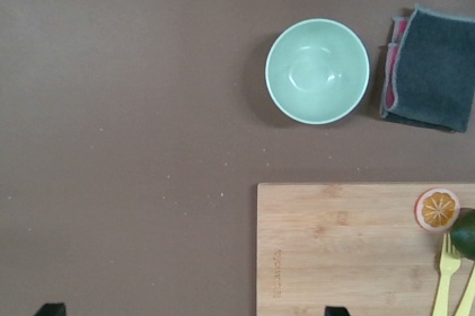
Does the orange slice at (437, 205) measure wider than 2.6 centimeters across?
Yes.
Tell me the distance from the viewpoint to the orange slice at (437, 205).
Approx. 56.3 centimeters.
